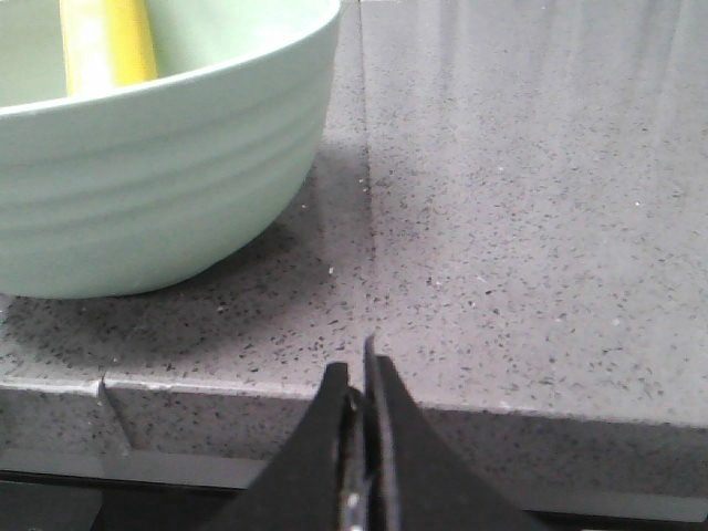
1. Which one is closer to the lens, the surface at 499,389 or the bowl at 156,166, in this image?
bowl at 156,166
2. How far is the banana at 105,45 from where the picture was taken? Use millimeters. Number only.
244
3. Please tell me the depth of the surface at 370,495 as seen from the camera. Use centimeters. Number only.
10.0
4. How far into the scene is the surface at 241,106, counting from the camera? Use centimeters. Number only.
15.8
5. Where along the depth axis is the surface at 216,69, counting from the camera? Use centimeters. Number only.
14.6
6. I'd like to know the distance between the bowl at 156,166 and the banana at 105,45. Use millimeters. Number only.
127
